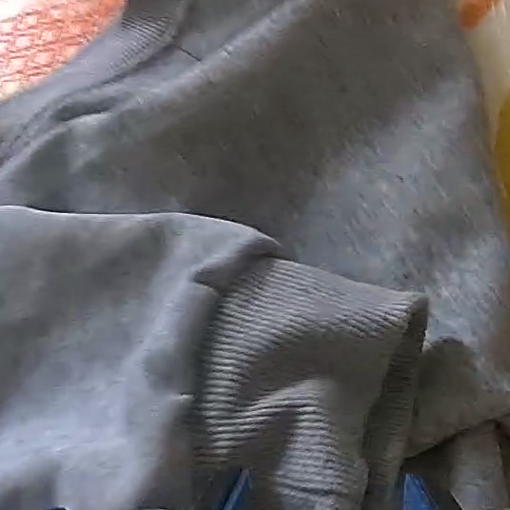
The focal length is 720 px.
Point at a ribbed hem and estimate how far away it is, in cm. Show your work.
Pixel: (311, 359)
Edge pixels: (198, 389), (409, 422)
Size in the image = sqrt((409 - 198)^2 + (422 - 389)^2) = 214 px
True size ≈ 6.5 cm
Depth = focal length * true size / size in the image = 720 * 6.5 / 214 = 21.9 cm
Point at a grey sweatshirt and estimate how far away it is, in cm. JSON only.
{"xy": [126, 333], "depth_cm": 25.3}
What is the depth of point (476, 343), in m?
0.228
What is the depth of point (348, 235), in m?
0.264
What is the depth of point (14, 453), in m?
0.245
